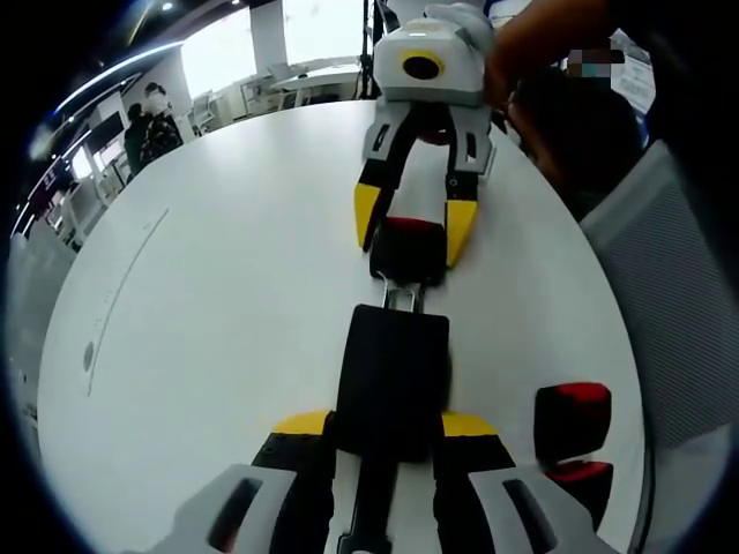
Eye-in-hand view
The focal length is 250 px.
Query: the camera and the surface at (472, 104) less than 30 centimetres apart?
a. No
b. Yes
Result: b
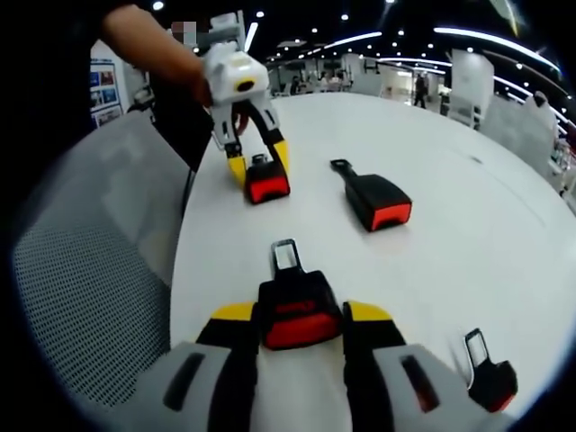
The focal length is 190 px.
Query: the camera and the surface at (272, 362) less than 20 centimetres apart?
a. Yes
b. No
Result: a
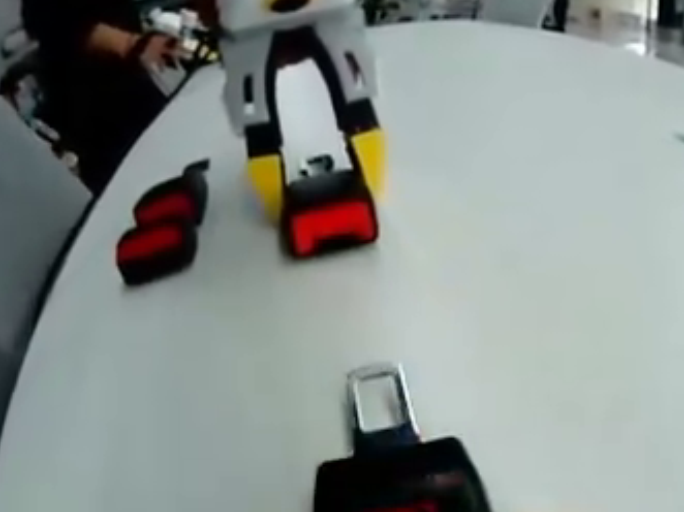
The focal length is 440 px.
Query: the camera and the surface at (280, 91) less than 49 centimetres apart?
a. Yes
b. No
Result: b
